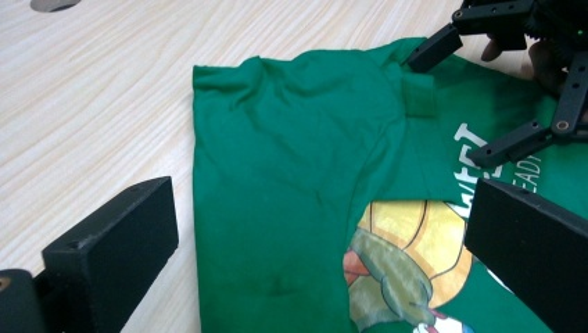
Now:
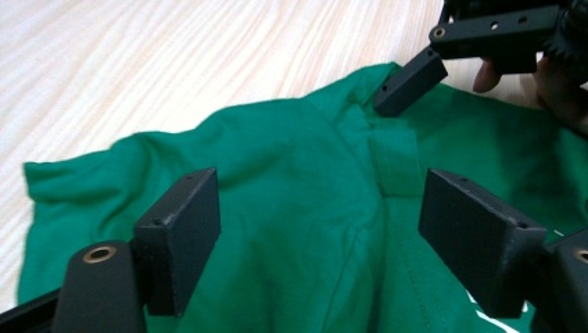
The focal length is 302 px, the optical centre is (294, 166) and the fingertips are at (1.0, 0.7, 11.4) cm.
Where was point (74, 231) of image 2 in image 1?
[219, 105]
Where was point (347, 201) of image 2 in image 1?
[384, 108]
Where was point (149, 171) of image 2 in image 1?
[261, 80]
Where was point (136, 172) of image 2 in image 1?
[256, 78]
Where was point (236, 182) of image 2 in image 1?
[315, 93]
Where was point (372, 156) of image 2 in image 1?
[402, 89]
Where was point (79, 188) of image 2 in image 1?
[226, 81]
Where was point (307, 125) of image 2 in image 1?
[363, 65]
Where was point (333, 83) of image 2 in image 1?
[382, 46]
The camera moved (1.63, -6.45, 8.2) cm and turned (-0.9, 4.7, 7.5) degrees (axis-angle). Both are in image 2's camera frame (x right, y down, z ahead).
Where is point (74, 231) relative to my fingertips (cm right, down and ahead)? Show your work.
Same point in image 1: (219, 105)
Lens distortion: small
Without the rotation = (219, 105) rotated by (0.9, -4.7, -7.5) degrees = (184, 111)
Disparity in y = 111 - 231 = -120 px
Pixels from centre = 111 - 166 = -55 px
Depth = (focal length * move down - pixels from centre * move ahead) / disparity = (302 * (-6.45) - (-55) * 8.2) / (-120) = (-1947.9 - (-451)) / (-120) = -1496.9 / (-120) = 12.5 cm
Right of the camera = (x - centre x) * depth / focal length = (74 - 294) * 12.5 / 302 = -9.1 cm
Down from the camera = (y - centre y) * depth / focal length = (231 - 166) * 12.5 / 302 = 2.7 cm
Offset = (right, down, depth) - fingertips = (-9.1, 2.7, 12.5) - (1.0, 0.7, 11.4) = (-10.1, 2.0, 1.1) cm
Is that point where the fingertips would close? no
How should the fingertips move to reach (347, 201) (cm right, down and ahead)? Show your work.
Same point in image 1: (384, 108)
Lens distortion: small
Without the rotation = (384, 108) rotated by (0.9, -4.7, -7.5) degrees = (350, 95)
Disparity in y = 95 - 201 = -106 px
Pixels from centre = 95 - 166 = -71 px
Depth = (focal length * move down - pixels from centre * move ahead) / disparity = (302 * (-6.45) - (-71) * 8.2) / (-106) = (-1947.9 - (-582.2)) / (-106) = -1365.7 / (-106) = 12.9 cm
Right of the camera = (x - centre x) * depth / focal length = (347 - 294) * 12.9 / 302 = 2.3 cm
Down from the camera = (y - centre y) * depth / focal length = (201 - 166) * 12.9 / 302 = 1.5 cm
Offset = (right, down, depth) - fingertips = (2.3, 1.5, 12.9) - (1.0, 0.7, 11.4) = (1.3, 0.8, 1.5) cm
Is that point where the fingertips would close? maybe
